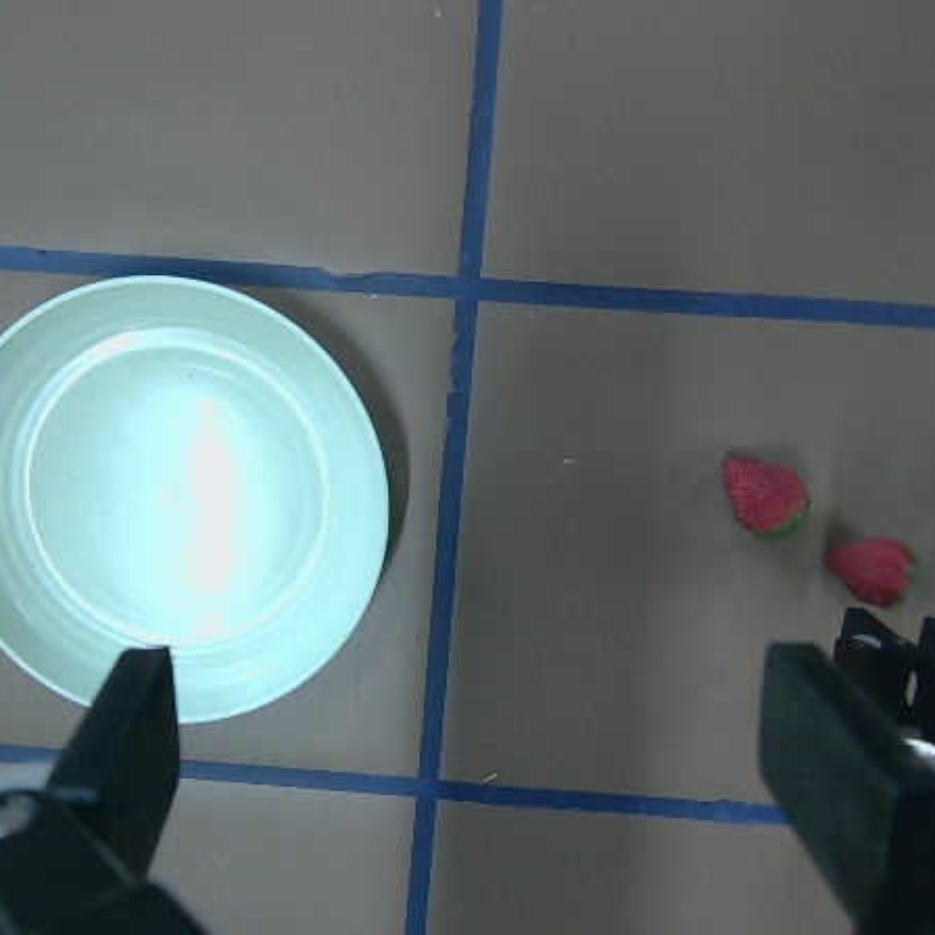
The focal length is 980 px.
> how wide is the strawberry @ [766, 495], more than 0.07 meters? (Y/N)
N
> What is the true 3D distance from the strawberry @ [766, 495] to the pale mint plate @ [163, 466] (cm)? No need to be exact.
approx. 26 centimeters
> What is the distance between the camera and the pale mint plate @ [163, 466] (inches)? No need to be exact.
approx. 17 inches
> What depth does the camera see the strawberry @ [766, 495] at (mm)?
approx. 407 millimeters
